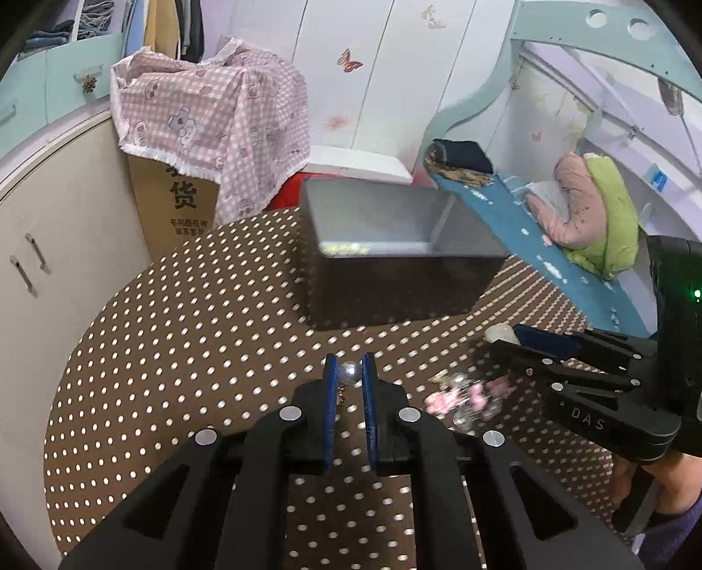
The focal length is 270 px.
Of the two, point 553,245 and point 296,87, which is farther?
point 553,245

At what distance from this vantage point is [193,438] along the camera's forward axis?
6.2 centimetres

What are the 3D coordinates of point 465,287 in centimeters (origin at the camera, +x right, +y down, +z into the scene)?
(8.4, 0.1, 19.0)

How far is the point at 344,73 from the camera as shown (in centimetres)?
107.8

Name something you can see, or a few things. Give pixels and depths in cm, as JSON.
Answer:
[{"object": "dotted brown tablecloth", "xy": [173, 351], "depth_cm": 15.1}, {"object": "small silvery pearl earring", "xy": [350, 373], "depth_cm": 12.2}]

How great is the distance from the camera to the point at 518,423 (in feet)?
0.52

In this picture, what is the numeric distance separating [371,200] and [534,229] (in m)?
1.30

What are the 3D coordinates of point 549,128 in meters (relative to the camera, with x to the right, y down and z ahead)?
(1.288, -1.034, 1.222)

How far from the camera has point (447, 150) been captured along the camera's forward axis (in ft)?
3.92

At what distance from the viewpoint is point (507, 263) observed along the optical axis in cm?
30.1

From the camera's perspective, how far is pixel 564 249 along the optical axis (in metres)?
1.06

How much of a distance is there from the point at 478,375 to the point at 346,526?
0.465ft

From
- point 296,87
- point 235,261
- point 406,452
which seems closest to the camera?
point 406,452

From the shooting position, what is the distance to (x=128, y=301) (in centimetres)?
16.4

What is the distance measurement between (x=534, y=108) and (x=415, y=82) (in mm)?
793

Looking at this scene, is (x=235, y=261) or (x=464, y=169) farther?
(x=464, y=169)

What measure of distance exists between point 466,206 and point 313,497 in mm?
248

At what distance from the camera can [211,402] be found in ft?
0.45
